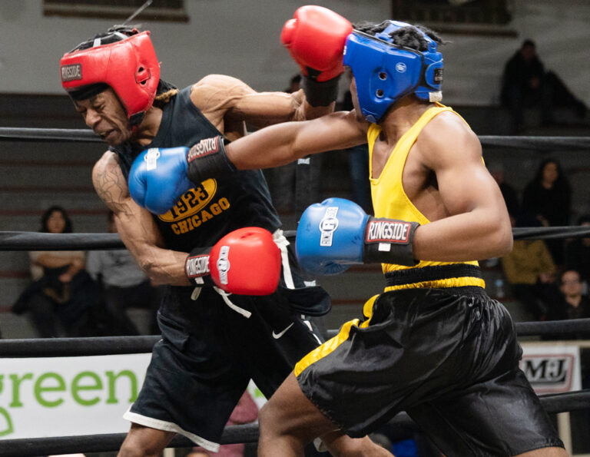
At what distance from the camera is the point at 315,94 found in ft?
12.9

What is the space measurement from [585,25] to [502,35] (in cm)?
110

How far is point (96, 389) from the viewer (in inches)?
215

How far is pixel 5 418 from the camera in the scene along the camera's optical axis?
5180 mm

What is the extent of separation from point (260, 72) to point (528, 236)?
8.21 m

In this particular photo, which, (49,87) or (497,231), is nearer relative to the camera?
(497,231)

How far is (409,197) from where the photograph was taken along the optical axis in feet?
11.1

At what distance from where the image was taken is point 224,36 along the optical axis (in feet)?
42.9

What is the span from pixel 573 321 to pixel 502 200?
82.2 inches

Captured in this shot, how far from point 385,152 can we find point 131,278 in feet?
13.4

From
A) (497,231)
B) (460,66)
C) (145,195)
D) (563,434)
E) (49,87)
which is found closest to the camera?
(497,231)

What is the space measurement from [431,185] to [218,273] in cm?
63

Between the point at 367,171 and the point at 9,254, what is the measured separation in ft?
14.4

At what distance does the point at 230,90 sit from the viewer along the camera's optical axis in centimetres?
419

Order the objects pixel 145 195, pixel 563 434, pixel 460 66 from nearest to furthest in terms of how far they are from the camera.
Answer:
pixel 145 195, pixel 563 434, pixel 460 66

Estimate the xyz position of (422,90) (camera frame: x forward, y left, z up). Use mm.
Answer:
(3449, -278, 300)

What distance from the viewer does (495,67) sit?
14.7 meters

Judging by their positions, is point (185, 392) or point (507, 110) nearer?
point (185, 392)

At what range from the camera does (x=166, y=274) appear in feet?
13.4

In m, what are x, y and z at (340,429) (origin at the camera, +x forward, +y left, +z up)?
(3.62, -0.10, -0.46)

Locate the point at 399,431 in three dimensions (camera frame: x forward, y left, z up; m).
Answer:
(7.17, -0.47, -0.92)

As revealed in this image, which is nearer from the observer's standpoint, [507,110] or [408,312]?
[408,312]

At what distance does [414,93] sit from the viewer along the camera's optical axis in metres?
3.47
